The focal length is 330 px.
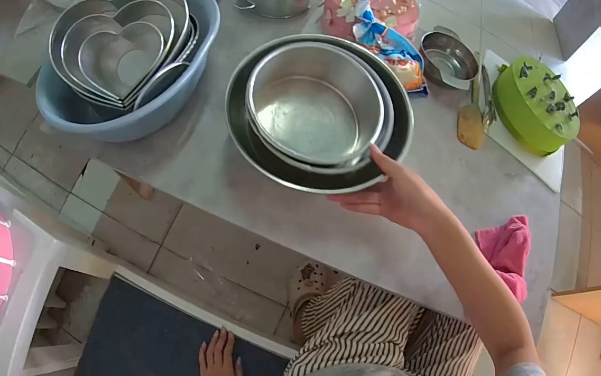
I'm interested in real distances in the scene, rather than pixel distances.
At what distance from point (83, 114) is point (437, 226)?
0.540m

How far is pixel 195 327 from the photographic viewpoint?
1.824 feet

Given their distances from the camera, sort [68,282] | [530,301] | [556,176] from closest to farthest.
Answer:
1. [530,301]
2. [556,176]
3. [68,282]

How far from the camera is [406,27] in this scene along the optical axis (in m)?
0.524

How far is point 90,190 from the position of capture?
35.30 inches

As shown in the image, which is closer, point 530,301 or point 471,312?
point 471,312

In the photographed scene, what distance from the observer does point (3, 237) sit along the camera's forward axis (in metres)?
0.337

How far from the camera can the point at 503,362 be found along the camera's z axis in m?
0.293

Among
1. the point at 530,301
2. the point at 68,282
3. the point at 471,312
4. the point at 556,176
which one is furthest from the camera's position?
the point at 68,282

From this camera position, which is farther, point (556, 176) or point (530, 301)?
point (556, 176)

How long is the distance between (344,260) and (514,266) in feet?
0.884

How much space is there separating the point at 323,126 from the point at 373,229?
0.166m

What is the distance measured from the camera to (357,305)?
51.7 cm

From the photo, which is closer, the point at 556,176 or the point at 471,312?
the point at 471,312

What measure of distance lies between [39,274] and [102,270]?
0.637 feet

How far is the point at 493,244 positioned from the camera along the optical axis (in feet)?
1.500

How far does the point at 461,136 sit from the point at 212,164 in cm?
42.7

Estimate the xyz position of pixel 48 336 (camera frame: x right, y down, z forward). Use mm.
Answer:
(-779, 439, 697)

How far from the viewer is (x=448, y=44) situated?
0.549 metres

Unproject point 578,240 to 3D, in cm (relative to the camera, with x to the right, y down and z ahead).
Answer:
(127.4, 20.2, 106.5)

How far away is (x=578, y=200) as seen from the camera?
1.193 meters

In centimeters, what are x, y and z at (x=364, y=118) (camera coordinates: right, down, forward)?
(9.2, -10.1, 46.2)

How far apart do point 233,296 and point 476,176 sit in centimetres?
64.7
